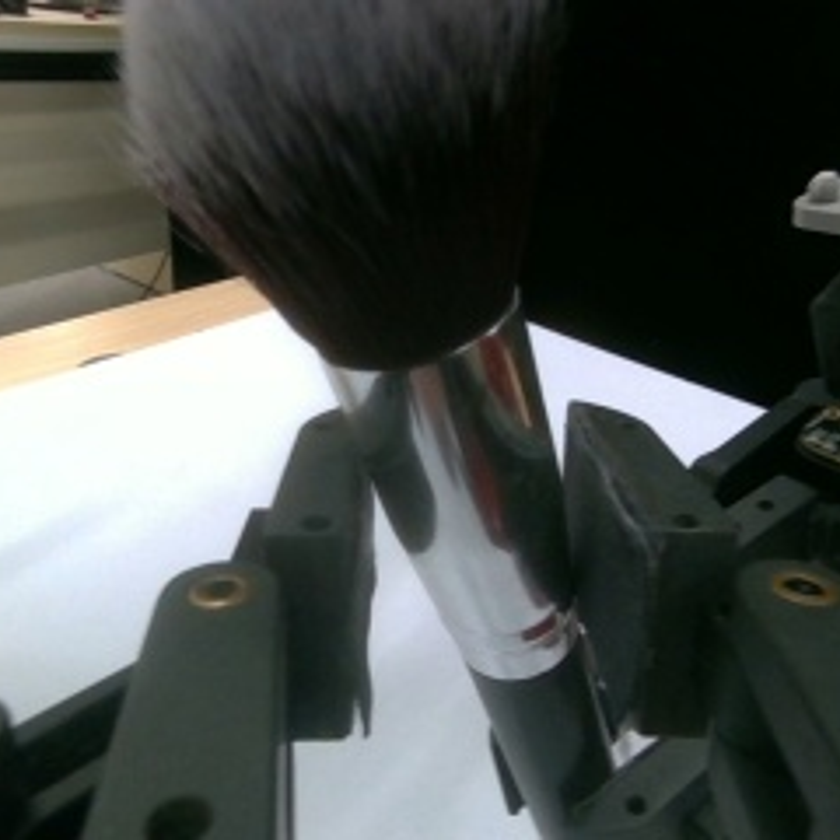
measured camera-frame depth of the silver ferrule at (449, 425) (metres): 0.076
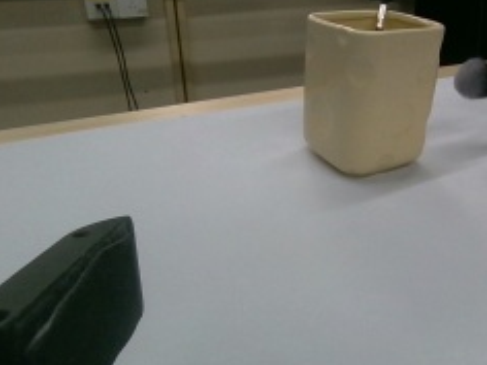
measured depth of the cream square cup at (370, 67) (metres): 0.296
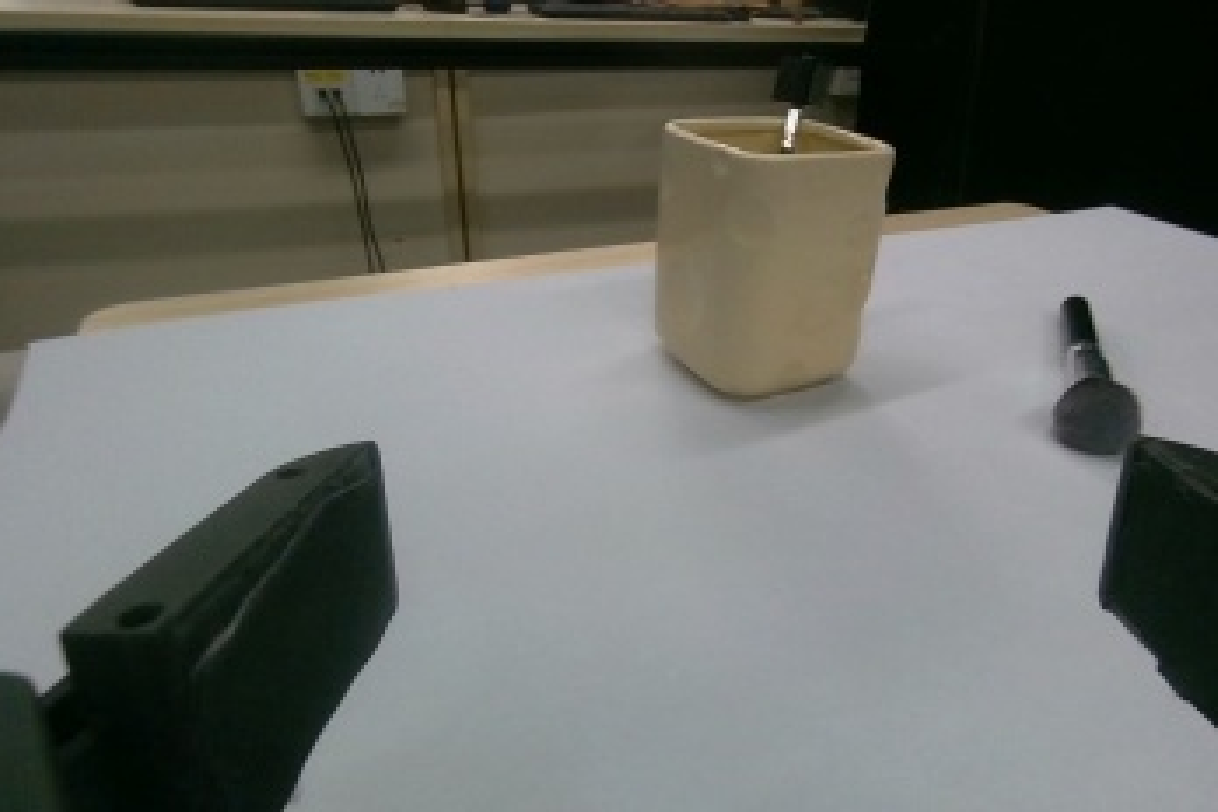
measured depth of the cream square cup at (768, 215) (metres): 0.295
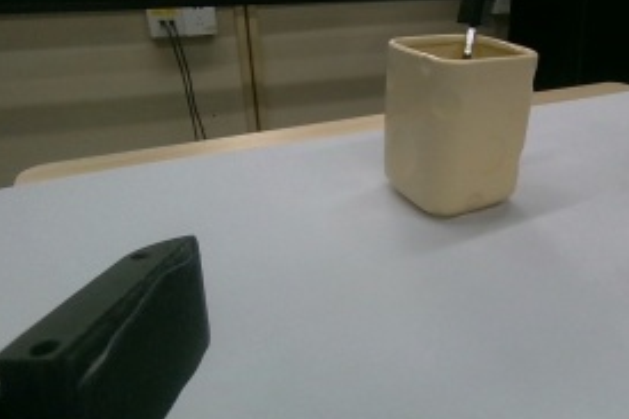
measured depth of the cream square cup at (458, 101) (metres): 0.300
